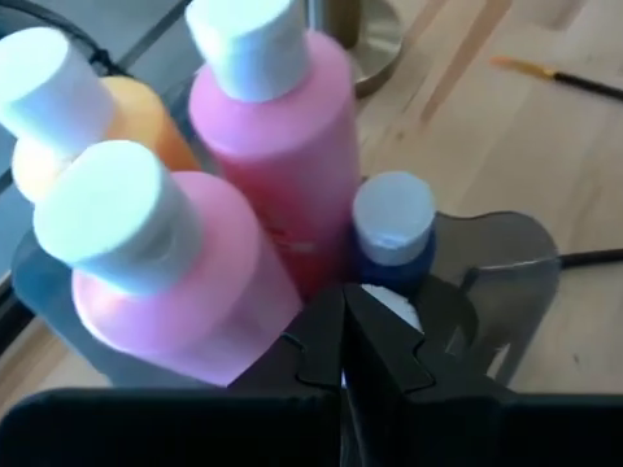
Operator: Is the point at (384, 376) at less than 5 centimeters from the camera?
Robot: No.
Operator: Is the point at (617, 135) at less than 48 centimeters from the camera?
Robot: Yes.
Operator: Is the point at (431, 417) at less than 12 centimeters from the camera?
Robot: Yes.
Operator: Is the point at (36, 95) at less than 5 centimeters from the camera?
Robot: No.
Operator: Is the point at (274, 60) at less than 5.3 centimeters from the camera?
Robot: No.
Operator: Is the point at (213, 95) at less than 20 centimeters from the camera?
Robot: Yes.
